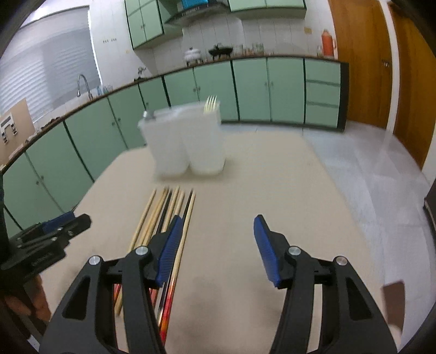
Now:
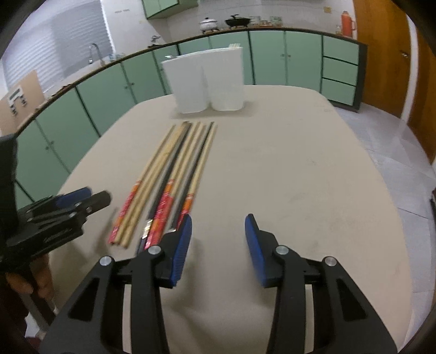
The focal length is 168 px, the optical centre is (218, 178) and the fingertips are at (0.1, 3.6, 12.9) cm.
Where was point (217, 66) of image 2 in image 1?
[195, 130]
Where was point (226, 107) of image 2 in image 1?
[206, 168]
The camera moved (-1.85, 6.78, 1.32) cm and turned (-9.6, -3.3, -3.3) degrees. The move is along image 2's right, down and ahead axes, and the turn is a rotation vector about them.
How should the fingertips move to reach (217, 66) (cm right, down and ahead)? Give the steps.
Same point in image 1: (195, 130)
Lens distortion: too large to triangulate
Depth by eye ≈ 24.7 cm
Right of the camera ≈ -0.2 cm
Down from the camera ≈ -19.6 cm
Offset = (right, down, depth) − fingertips = (-0.2, -19.6, 24.7) − (0.1, 3.6, 12.9) = (-0.3, -23.2, 11.8) cm
Between the fingers? no
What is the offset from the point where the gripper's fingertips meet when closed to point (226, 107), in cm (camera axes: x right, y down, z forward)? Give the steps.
Same point in image 1: (206, 168)
Lens distortion: too large to triangulate
Depth by eye ≈ 30.9 cm
Right of the camera ≈ 1.4 cm
Down from the camera ≈ -14.0 cm
Offset = (right, down, depth) − fingertips = (1.4, -14.0, 30.9) − (0.1, 3.6, 12.9) = (1.3, -17.6, 18.0) cm
Between the fingers? no
